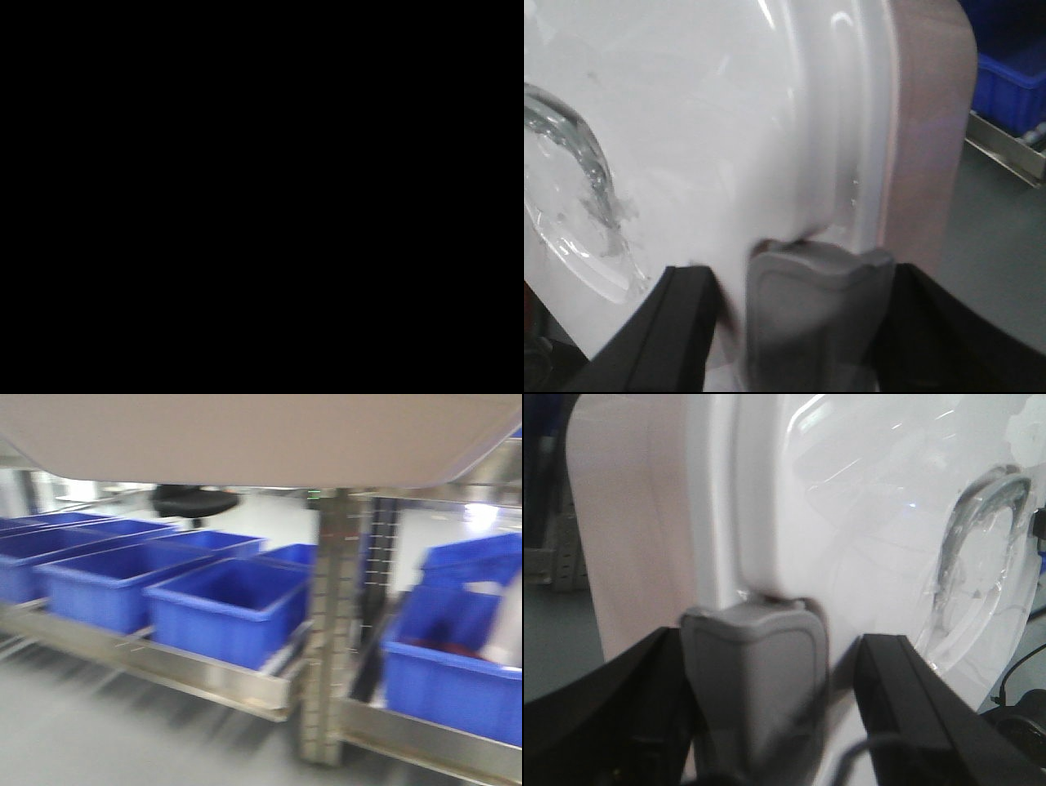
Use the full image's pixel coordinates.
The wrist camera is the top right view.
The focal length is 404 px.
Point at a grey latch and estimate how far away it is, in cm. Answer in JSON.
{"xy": [813, 319], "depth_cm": 8.5}
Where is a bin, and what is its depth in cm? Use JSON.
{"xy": [687, 122], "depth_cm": 9.9}
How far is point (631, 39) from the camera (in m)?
0.104
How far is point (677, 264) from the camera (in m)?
0.125
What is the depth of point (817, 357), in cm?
9.0
